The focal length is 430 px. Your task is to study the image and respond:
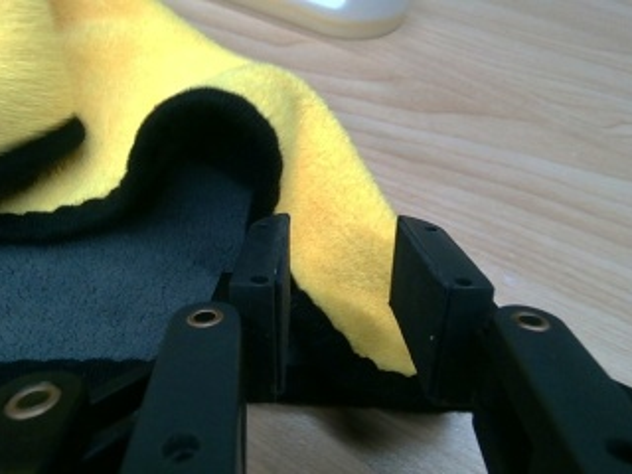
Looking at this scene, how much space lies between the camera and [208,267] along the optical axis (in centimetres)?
11.7

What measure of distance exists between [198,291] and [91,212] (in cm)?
3.9

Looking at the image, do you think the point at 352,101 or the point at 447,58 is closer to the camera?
the point at 352,101

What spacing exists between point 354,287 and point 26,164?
0.096 meters

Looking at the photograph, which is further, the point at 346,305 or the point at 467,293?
the point at 346,305

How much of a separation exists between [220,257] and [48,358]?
0.154 ft

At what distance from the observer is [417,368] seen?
0.274 ft

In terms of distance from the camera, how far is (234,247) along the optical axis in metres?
0.122

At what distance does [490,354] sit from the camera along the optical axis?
68 millimetres

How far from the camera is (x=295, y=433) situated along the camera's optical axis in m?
0.110

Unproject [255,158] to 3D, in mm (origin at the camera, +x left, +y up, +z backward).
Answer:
(18, 23, -126)

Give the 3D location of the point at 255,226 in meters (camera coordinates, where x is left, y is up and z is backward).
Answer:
(0.013, 0.002, -0.093)

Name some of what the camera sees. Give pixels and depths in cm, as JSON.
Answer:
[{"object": "cloth", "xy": [334, 237], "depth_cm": 11.1}]

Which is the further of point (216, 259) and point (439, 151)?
point (439, 151)

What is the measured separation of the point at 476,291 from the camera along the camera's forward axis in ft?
0.236

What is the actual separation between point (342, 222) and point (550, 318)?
0.183ft

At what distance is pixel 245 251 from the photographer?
0.268ft

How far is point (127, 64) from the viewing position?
0.513 feet
